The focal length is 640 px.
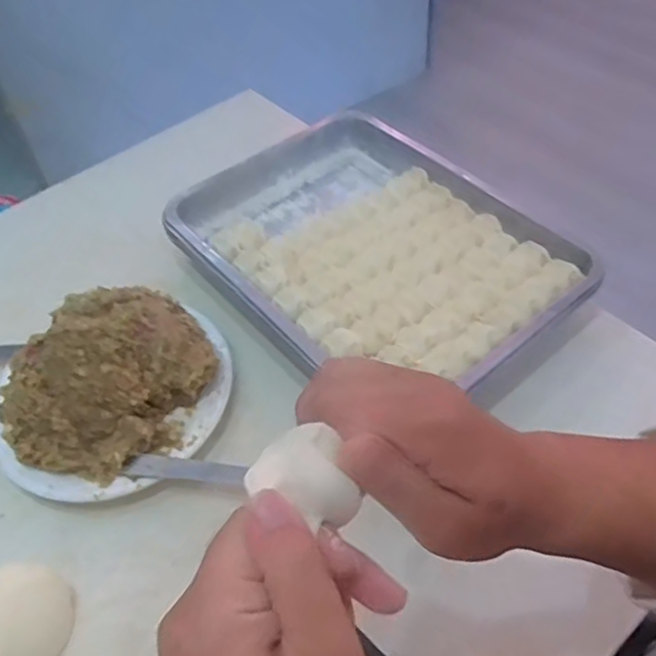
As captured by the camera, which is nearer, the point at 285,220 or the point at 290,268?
the point at 290,268

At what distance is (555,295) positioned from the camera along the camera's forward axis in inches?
23.59

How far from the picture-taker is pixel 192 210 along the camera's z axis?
0.712m

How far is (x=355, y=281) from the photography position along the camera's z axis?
630 mm

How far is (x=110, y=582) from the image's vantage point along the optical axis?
0.505m

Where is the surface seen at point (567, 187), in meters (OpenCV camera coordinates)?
(0.707, -0.415, 1.899)

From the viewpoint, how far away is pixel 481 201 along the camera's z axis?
2.222 ft

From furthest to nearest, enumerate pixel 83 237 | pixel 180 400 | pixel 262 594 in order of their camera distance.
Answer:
pixel 83 237 > pixel 180 400 > pixel 262 594

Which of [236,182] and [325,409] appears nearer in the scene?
[325,409]

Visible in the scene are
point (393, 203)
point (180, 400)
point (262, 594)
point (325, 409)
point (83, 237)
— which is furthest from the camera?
point (83, 237)

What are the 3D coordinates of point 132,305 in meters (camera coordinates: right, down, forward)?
(-0.178, -0.020, 0.587)

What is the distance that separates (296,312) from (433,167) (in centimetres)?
24.0

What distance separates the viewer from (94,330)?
55.1cm

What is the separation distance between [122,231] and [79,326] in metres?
0.276

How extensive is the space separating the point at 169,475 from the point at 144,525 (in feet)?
0.151

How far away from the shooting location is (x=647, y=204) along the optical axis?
73.09 inches

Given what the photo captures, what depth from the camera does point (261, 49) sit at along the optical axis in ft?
7.013

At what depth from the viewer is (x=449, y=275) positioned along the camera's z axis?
624 millimetres

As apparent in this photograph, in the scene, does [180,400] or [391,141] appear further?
[391,141]

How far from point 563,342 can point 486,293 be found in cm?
8.3

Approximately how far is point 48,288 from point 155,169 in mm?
219

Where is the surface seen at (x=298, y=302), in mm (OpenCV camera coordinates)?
(-28, -25, 617)

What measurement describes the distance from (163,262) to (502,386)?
42.5 cm
